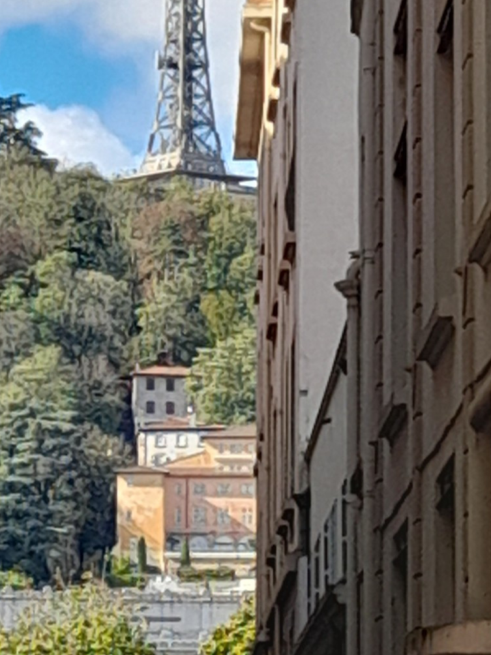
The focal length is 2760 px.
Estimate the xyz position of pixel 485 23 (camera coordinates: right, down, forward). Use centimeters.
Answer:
(115, -145, 1313)

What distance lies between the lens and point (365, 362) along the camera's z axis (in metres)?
21.2

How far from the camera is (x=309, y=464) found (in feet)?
106

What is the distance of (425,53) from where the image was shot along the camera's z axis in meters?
16.4

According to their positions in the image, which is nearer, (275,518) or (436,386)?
(436,386)

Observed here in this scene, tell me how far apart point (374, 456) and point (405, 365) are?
8.58 ft

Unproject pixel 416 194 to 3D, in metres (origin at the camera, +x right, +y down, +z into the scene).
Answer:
(1.05, -0.82, 16.97)

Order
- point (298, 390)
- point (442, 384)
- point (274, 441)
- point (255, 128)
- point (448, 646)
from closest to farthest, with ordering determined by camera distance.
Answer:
point (448, 646) → point (442, 384) → point (298, 390) → point (274, 441) → point (255, 128)

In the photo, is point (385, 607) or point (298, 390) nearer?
point (385, 607)

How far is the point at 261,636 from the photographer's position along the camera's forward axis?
49.5 m

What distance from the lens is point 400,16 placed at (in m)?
19.3

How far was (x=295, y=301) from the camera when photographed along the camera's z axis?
3569 cm

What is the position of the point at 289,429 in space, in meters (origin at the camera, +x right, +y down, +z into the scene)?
(0.60, 1.41, 38.19)

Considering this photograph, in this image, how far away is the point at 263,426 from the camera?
52033mm

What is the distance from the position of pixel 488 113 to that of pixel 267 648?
113 feet

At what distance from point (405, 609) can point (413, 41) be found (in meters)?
4.45

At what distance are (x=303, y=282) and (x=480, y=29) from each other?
20.7m

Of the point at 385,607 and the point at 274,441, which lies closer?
the point at 385,607

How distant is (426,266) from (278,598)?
24.7m

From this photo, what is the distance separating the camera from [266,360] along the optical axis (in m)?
49.5

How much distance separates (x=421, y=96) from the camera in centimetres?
1681

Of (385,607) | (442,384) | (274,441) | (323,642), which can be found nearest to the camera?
(442,384)

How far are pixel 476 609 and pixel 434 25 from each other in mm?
4014
